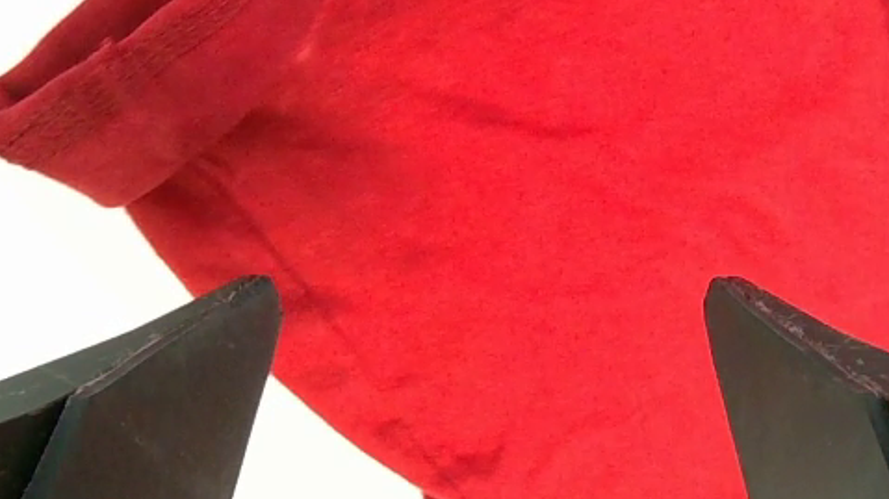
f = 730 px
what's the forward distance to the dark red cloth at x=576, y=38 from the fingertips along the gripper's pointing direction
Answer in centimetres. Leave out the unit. 8.3
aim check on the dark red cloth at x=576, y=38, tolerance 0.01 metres no
